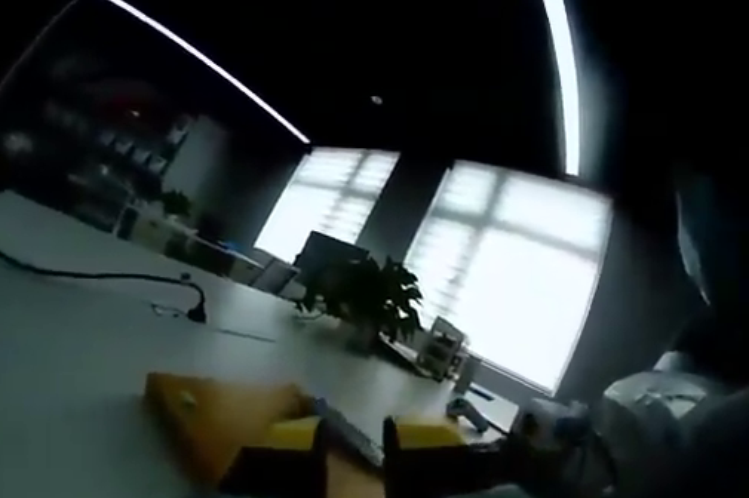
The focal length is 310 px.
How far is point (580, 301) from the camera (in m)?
2.108
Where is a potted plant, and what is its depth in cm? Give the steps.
Position in the image: (373, 297)
Endpoints: (349, 262), (371, 345)
Size in pixels = sqrt((371 - 349)**2 + (345 - 262)**2) = 86 px
Real size ~ 33.1 cm
Distance from the camera = focal length * real size / size in pixels = 310 * 33.1 / 86 = 119.3 cm
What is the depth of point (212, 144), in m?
4.575
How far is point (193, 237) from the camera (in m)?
2.995
